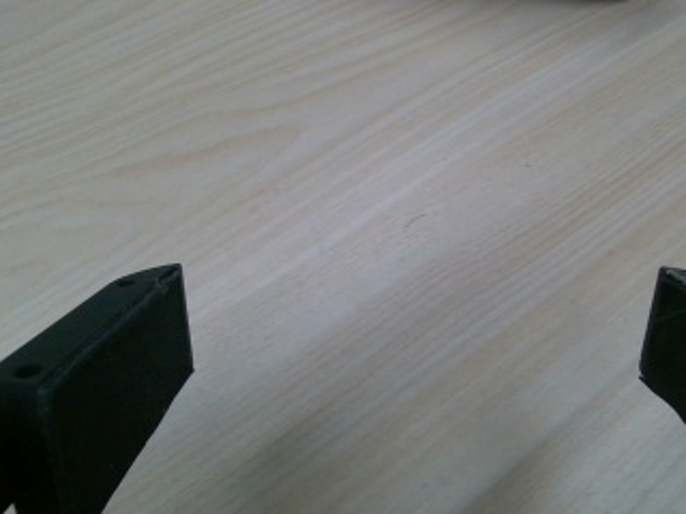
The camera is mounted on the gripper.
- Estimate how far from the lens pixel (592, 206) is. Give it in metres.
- 0.152 m
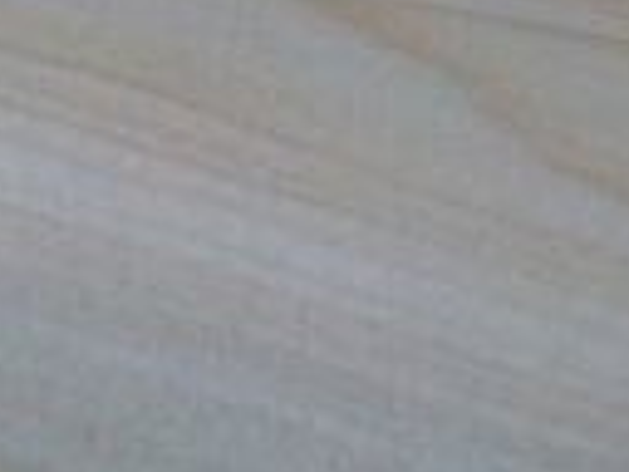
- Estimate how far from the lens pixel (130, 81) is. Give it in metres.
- 0.129 m
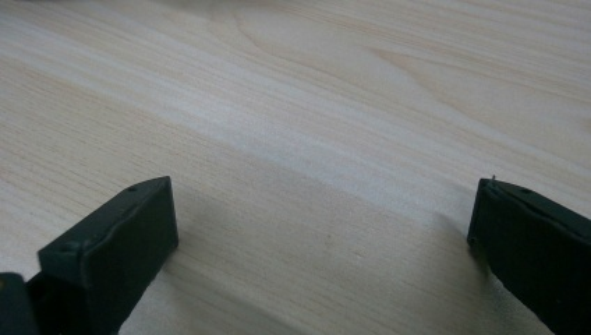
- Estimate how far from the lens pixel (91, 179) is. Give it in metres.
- 0.108 m
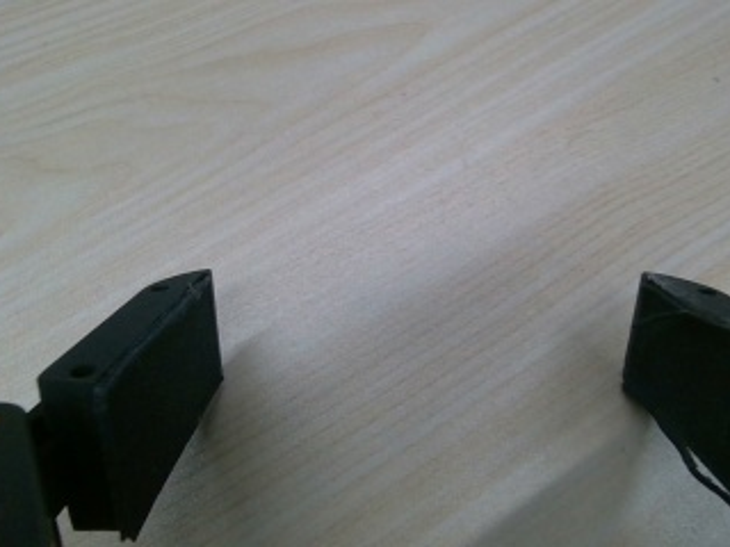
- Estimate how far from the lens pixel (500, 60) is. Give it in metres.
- 0.144 m
